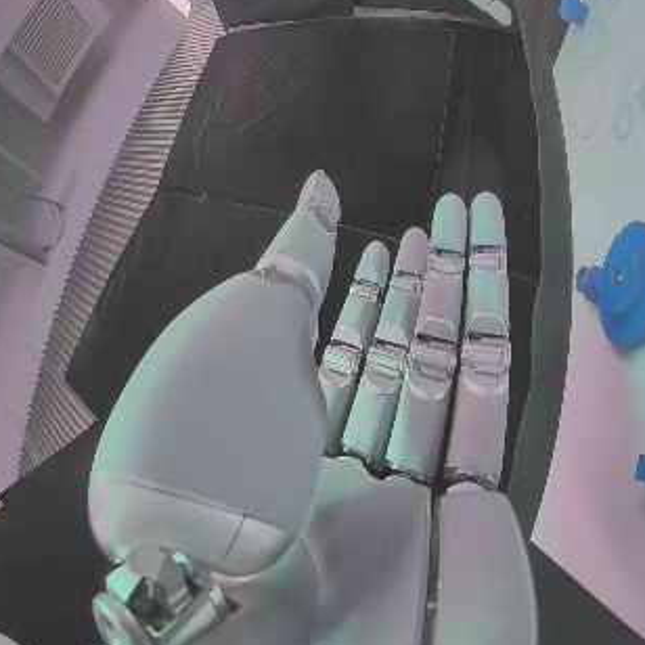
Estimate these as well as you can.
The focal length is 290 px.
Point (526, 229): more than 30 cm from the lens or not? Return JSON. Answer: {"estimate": true}
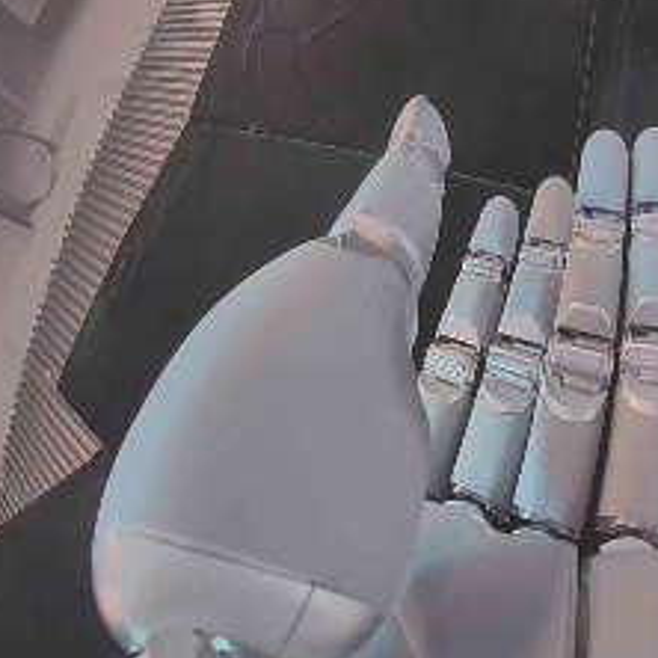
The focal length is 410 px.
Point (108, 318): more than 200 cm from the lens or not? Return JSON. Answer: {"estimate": false}
